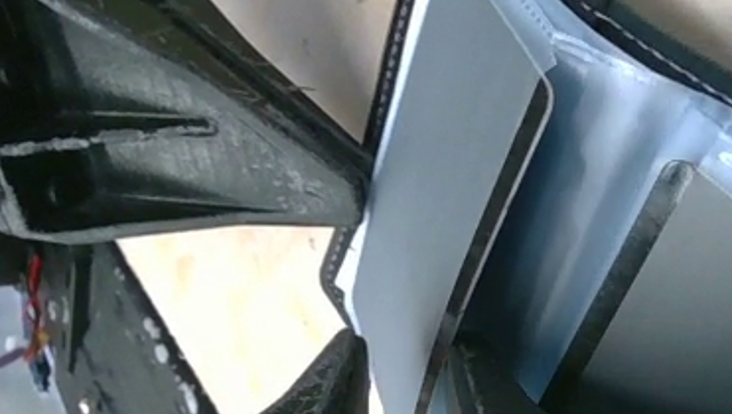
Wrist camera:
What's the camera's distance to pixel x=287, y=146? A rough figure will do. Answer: 7 inches
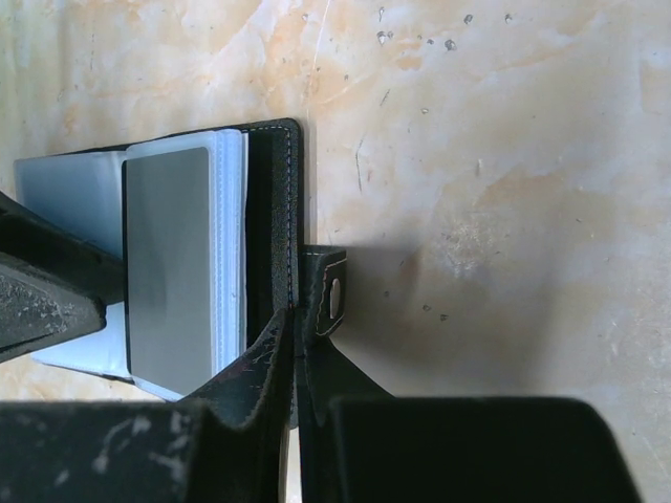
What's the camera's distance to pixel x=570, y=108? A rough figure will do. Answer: 4 inches
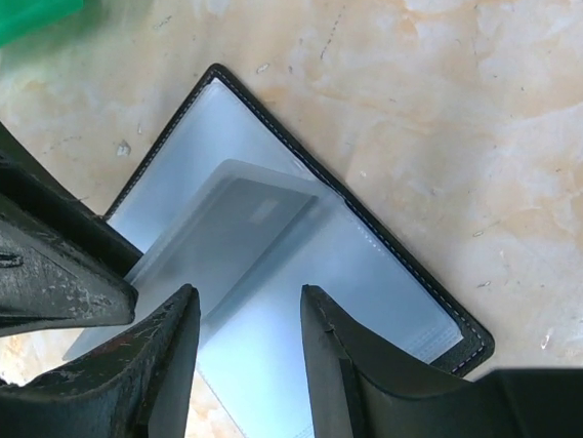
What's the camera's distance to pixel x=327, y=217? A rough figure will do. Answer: 7 inches
